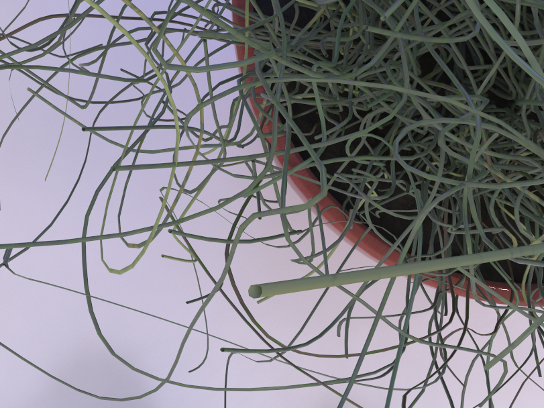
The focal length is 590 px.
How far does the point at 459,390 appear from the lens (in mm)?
329

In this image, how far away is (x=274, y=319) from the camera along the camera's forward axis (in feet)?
1.08

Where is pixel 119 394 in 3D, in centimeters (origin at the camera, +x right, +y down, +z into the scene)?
(-8, 11, 33)

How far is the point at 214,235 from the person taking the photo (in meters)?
0.33

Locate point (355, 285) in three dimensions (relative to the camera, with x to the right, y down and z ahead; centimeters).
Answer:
(5, 5, 33)

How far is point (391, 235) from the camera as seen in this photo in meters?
0.23

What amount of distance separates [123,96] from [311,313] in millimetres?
185

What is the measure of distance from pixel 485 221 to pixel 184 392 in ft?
0.63

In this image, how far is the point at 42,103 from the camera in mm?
333

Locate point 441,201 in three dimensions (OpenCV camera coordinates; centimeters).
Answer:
(7, 0, 24)

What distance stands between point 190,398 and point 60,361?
3.0 inches

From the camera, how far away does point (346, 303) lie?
1.09ft

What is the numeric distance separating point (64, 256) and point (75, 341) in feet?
0.16

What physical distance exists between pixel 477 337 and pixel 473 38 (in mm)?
172

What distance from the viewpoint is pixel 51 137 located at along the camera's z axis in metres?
0.33

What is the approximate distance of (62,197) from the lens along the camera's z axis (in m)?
0.33

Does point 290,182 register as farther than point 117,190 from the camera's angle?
No

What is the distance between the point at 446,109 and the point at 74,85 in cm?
21

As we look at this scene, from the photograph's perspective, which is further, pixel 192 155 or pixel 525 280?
pixel 192 155

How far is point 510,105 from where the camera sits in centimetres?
22

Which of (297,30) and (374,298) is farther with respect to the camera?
(374,298)
